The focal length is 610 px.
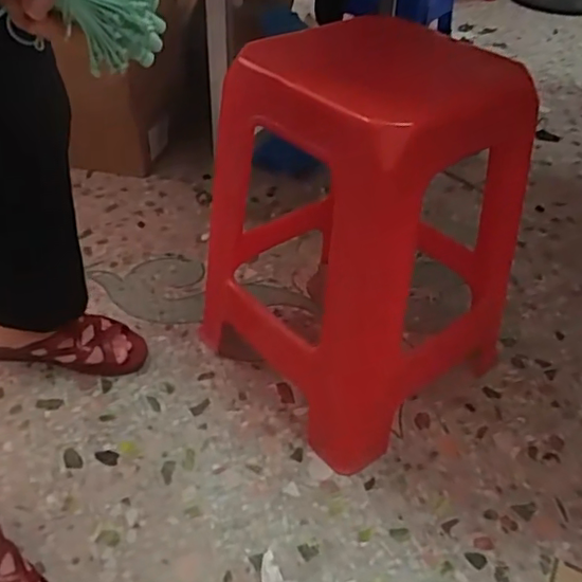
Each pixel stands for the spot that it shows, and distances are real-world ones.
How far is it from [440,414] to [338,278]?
1.042ft

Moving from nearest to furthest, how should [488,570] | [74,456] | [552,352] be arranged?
1. [488,570]
2. [74,456]
3. [552,352]

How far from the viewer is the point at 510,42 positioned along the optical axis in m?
2.043

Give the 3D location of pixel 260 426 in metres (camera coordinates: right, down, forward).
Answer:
(-0.043, 0.194, 0.877)

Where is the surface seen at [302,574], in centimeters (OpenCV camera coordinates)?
(1.3, 32.7, 71.0)

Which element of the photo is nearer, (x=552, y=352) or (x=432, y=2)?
(x=552, y=352)

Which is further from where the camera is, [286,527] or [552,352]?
[552,352]

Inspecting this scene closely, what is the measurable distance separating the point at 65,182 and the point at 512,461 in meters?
0.690

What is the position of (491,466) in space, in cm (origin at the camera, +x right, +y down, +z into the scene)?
(27.5, 24.0, 83.5)

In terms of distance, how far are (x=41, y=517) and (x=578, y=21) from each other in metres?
2.352

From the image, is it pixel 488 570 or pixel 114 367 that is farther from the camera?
pixel 114 367

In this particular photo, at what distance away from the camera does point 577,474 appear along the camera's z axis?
2.760 ft

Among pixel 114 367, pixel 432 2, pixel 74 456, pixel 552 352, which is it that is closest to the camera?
pixel 74 456

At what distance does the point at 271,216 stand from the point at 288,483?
2.021 ft

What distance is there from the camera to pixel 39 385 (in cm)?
91.4

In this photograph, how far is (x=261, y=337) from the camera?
31.94 inches

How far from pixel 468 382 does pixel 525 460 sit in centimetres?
15.1

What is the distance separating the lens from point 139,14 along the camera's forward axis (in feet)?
1.392

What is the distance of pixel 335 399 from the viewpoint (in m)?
0.752

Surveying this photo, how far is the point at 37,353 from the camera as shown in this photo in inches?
35.42

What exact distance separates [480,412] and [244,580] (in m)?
0.421

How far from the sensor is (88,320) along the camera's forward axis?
942 millimetres

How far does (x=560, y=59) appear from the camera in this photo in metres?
2.040
